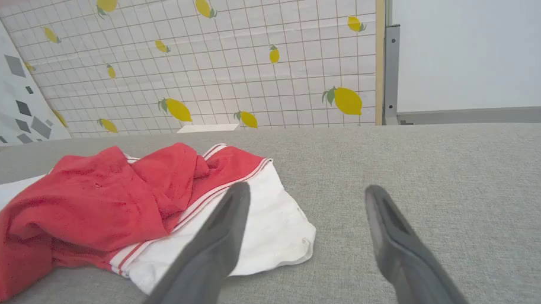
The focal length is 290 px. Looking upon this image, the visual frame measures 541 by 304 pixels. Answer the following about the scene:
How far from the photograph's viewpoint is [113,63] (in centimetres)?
102.8

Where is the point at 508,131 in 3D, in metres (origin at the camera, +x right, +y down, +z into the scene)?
(0.273, -0.024, 0.309)

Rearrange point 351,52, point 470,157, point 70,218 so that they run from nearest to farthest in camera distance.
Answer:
point 70,218
point 470,157
point 351,52

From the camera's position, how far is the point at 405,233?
3.19 inches

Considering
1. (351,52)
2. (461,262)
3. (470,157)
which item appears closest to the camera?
(461,262)

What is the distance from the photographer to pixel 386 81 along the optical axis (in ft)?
3.110

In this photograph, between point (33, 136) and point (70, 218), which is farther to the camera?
point (33, 136)

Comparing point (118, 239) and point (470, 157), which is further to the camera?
point (470, 157)

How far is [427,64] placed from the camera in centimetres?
90.6

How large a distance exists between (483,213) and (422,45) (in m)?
0.835

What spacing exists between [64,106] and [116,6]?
0.520 meters

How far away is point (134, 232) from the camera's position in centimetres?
23.6

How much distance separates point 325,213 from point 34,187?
9.20 inches

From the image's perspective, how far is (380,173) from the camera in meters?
0.276

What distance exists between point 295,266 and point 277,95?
0.759 m

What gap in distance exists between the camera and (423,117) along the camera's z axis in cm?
98.4

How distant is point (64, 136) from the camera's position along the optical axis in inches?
51.35

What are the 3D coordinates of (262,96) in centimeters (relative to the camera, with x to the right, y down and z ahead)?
(-2.3, -17.5, 93.4)

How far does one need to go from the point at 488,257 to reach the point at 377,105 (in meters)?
0.712

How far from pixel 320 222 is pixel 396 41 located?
0.840 meters

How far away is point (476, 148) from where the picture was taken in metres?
0.290

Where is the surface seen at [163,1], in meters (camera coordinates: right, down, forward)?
(-0.299, -0.426, 0.866)

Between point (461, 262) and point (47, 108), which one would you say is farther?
point (47, 108)
